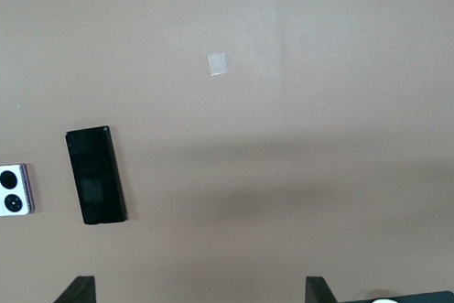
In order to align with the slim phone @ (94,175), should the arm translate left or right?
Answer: left
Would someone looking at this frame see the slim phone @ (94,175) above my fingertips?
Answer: yes
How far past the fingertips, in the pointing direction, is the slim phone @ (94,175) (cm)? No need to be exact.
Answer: 40
